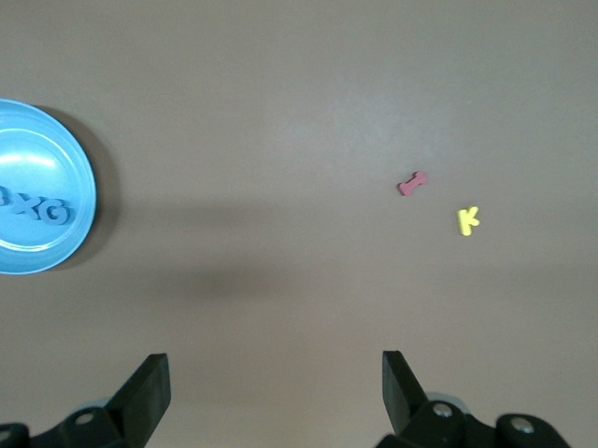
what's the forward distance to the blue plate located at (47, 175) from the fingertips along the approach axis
~27.3 cm.
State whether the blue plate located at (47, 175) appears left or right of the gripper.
Left.
